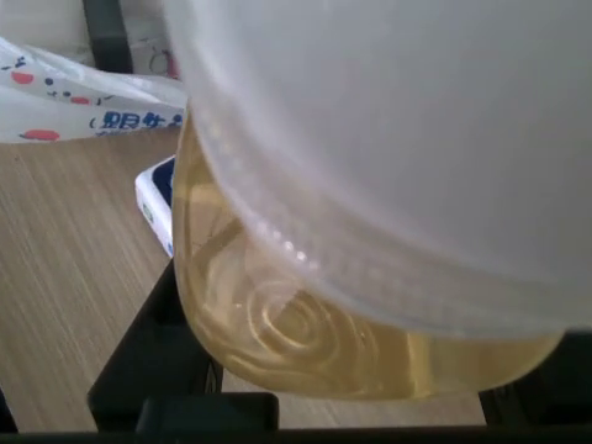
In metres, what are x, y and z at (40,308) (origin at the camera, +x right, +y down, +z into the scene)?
(-0.205, 0.070, 0.326)

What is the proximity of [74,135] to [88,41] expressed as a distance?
116 millimetres

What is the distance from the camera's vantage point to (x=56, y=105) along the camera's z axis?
0.339 m

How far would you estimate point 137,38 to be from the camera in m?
0.444

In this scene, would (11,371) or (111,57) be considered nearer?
(11,371)

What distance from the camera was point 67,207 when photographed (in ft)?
1.192

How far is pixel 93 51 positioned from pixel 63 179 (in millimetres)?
133

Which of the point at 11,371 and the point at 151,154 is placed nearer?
the point at 11,371

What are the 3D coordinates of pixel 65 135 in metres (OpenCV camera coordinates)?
(-0.211, -0.080, 0.372)

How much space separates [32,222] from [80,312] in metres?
0.092

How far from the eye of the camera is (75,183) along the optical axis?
374 mm

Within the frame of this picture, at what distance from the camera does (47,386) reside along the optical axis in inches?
12.06

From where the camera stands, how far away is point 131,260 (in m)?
0.358

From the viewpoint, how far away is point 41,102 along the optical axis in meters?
0.332

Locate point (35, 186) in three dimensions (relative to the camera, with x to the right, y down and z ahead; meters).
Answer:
(-0.234, -0.032, 0.364)

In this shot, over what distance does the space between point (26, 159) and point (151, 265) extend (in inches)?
6.04

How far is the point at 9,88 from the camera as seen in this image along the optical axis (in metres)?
0.315

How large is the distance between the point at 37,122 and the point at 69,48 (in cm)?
11.8

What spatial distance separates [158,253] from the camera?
366 mm

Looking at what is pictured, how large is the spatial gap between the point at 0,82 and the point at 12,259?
141 mm

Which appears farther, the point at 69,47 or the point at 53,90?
the point at 69,47
